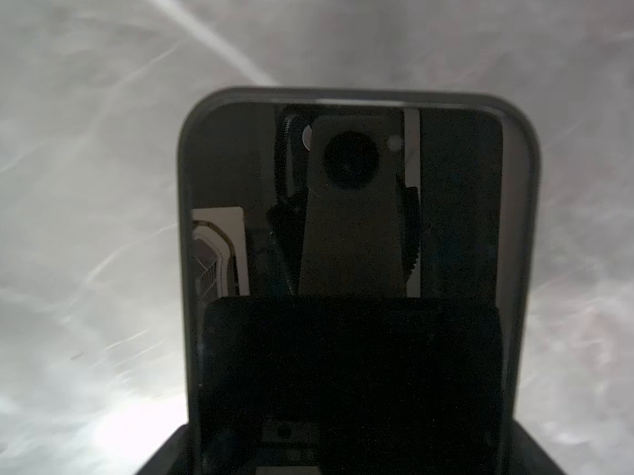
**Range to the point at x=364, y=22?**
127 mm

**How far from the camera would you say the point at x=171, y=208 is?**
138 mm

**depth of the point at x=383, y=38**
128 mm

**Am I right that the point at x=566, y=13 is closer to the camera than the point at x=215, y=265, or not? Yes or no?**
no

**At what distance from the camera does the point at x=259, y=11 appear?**
128 mm

